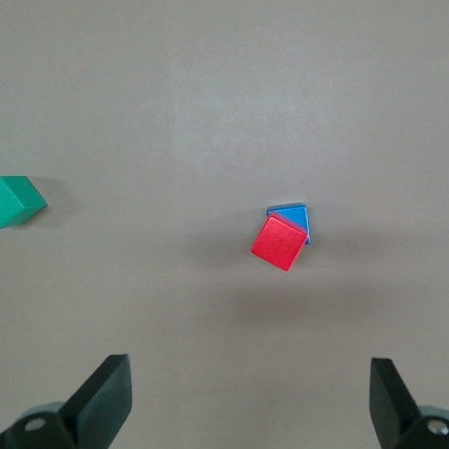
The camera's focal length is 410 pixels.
**Question:** How wide do my fingers need to spread to hold the red block at (281,239) (cm)?
**Answer:** 5.1 cm

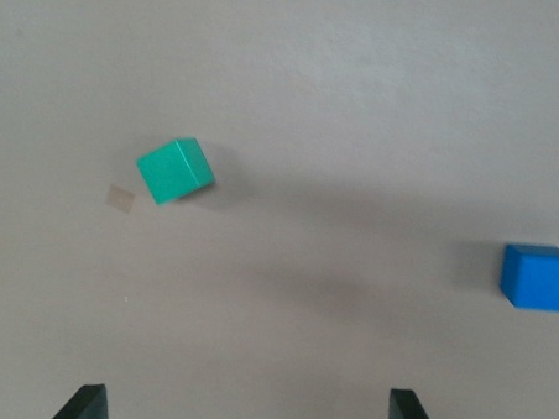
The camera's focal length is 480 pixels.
**Question:** How wide do my fingers need to spread to hold the green cube (cm)?
**Answer:** 6.3 cm

